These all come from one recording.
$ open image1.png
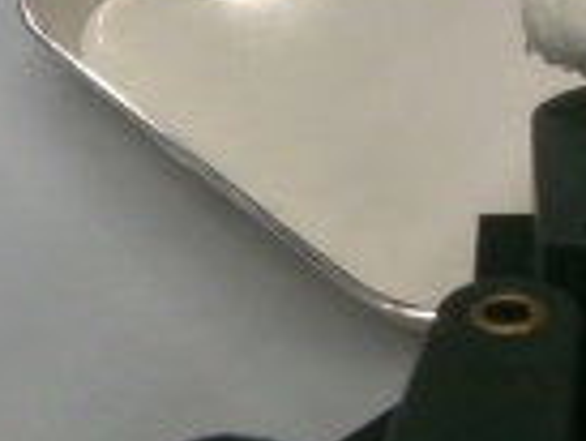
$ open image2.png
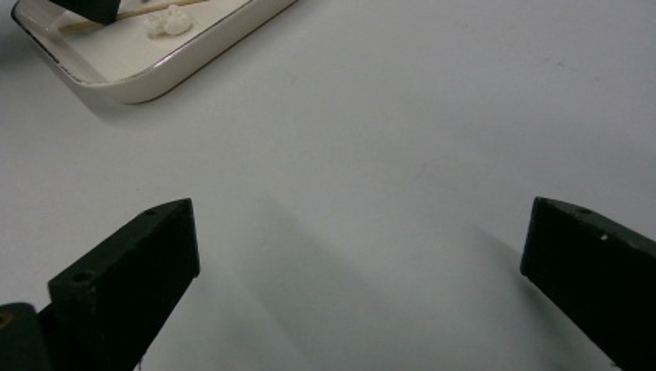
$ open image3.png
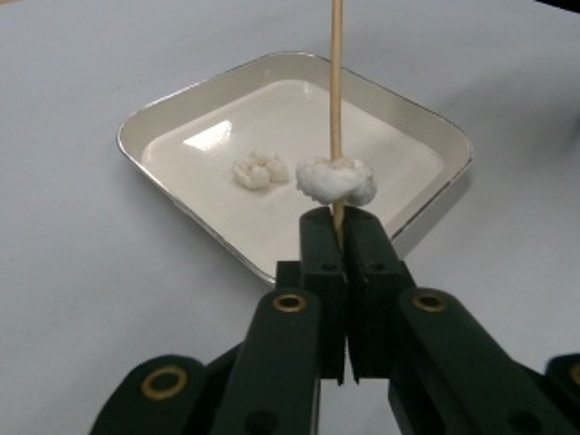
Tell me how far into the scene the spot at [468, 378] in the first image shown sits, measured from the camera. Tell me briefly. Looks like 2.5 in.
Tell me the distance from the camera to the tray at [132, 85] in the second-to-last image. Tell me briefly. The depth is 6.0 in.
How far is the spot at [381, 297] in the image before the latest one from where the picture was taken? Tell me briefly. 4.0 in, roughly.
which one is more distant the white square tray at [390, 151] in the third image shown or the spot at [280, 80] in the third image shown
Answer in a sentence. The spot at [280, 80] in the third image shown, it's more distant.
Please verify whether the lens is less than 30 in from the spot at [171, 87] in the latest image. yes
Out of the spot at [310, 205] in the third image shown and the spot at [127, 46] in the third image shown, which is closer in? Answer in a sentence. The spot at [310, 205] in the third image shown is in front.
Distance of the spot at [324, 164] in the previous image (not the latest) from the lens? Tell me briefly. 5.2 in, roughly.
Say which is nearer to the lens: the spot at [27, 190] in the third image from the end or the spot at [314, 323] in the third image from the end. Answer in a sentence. The spot at [314, 323] in the third image from the end is in front.
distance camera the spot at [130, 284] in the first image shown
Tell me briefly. 7.5 in from the camera.
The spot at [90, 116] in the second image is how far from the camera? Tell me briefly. Maybe 6.6 in.
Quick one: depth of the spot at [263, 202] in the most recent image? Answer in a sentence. The camera is 7.8 in from the spot at [263, 202] in the most recent image.
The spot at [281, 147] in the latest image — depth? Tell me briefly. Depth: 8.9 in.
